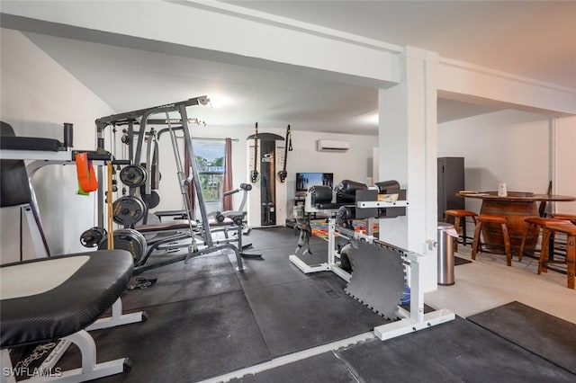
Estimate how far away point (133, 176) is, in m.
2.55
